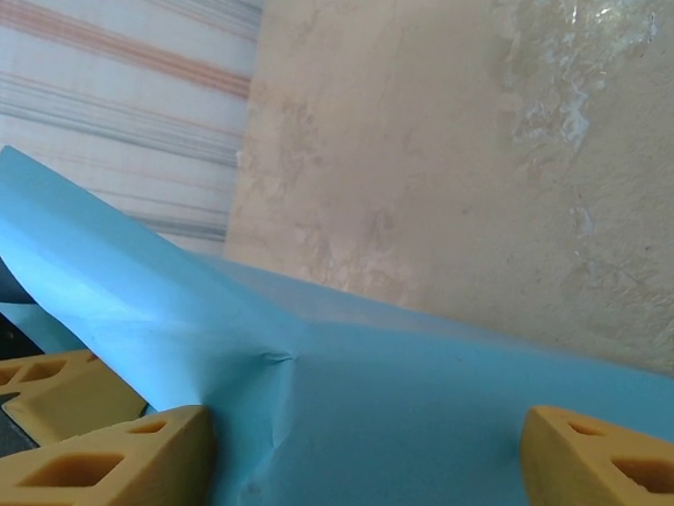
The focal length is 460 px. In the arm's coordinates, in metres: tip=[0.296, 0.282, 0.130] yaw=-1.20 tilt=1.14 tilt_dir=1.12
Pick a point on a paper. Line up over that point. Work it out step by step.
Paper: at (370, 417)
Going straight down, the gripper lands at: (369, 427)
Offset right in the picture ≈ 0.006 m
Offset up in the picture ≈ 0.003 m
Picture right, in the arm's axes = (cos(yaw), sin(yaw)) = (cos(-1.20), sin(-1.20)) = (0.362, -0.932)
Picture up, in the arm's axes = (-sin(yaw), cos(yaw)) = (0.932, 0.362)
Move = offset right × picture right + offset up × picture up = 0.006 × (0.362, -0.932) + 0.003 × (0.932, 0.362) = (0.005, -0.005) m
Goal = tip + move = (0.296, 0.282) + (0.005, -0.005) = (0.301, 0.277) m
Length of the move = √(0.005² + (-0.005)²) = 0.007 m
Lined up to begin with (within 0.02 m)? 0.007 < 0.02, so yes
